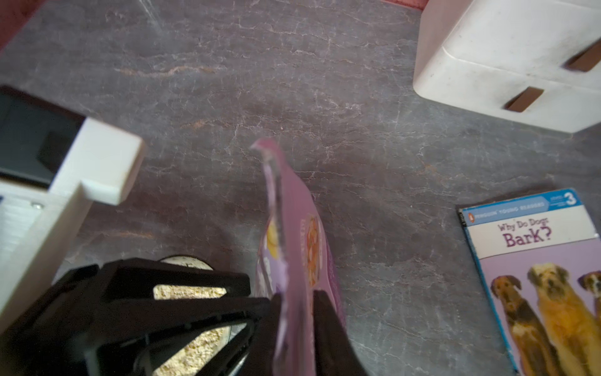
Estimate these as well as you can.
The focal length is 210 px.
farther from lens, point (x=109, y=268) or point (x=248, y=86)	Point (x=248, y=86).
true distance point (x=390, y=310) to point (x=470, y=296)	108 millimeters.
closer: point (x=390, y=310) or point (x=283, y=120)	Point (x=390, y=310).
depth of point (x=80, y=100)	347 millimeters.
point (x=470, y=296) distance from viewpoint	273 millimeters.
